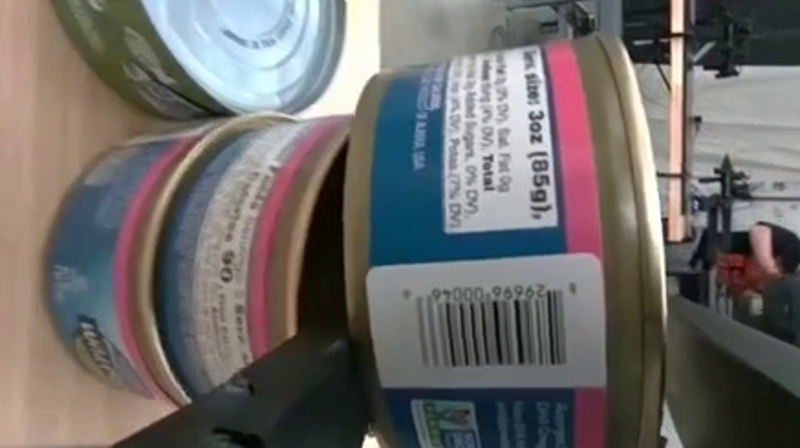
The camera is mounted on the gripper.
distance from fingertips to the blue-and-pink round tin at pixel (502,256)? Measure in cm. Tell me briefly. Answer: About 2.4 centimetres straight-line.
